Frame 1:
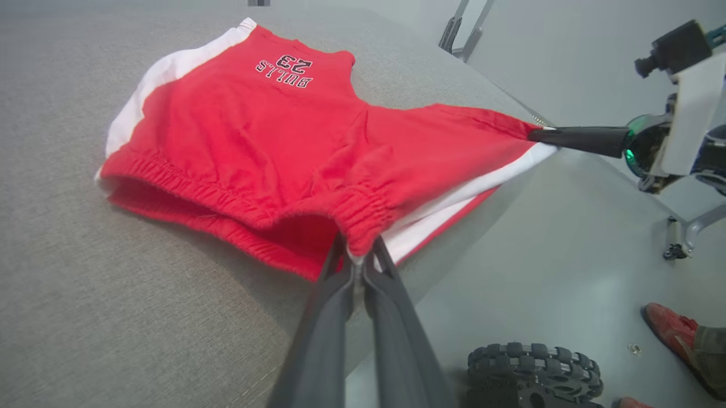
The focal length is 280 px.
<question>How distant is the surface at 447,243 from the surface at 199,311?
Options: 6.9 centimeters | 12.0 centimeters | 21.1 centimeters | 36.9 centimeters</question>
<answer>21.1 centimeters</answer>
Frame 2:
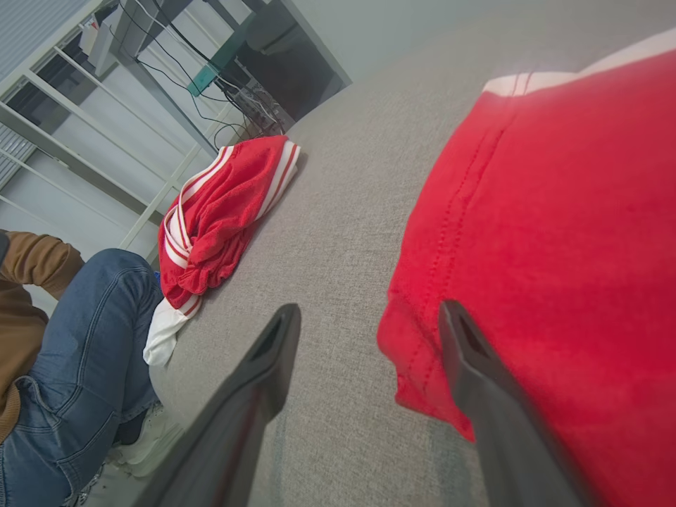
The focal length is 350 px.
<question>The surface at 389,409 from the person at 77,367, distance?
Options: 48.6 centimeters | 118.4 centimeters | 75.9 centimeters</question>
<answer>75.9 centimeters</answer>
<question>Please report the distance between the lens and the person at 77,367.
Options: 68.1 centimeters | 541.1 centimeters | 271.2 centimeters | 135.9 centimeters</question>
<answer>68.1 centimeters</answer>
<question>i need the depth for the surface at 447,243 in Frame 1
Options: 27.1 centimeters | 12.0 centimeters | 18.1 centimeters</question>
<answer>27.1 centimeters</answer>
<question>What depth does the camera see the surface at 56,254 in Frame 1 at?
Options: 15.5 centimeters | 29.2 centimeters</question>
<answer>15.5 centimeters</answer>
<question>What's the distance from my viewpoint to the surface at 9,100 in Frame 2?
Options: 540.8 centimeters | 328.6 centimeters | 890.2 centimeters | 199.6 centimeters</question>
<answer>199.6 centimeters</answer>
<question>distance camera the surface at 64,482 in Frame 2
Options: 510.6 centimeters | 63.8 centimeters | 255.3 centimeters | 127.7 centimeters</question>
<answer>63.8 centimeters</answer>
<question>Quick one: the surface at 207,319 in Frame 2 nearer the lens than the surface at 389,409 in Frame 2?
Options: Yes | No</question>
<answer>No</answer>
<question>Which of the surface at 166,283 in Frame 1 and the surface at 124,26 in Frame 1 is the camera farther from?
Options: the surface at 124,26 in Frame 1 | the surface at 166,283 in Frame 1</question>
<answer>the surface at 124,26 in Frame 1</answer>
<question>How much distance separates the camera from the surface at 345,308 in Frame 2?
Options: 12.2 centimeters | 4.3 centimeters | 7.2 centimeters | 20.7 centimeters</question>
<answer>20.7 centimeters</answer>
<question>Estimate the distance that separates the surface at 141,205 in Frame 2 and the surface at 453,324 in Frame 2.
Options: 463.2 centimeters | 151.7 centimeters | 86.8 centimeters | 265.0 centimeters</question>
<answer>265.0 centimeters</answer>
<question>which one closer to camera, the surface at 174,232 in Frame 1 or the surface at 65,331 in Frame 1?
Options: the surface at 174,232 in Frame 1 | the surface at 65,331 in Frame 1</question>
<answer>the surface at 65,331 in Frame 1</answer>
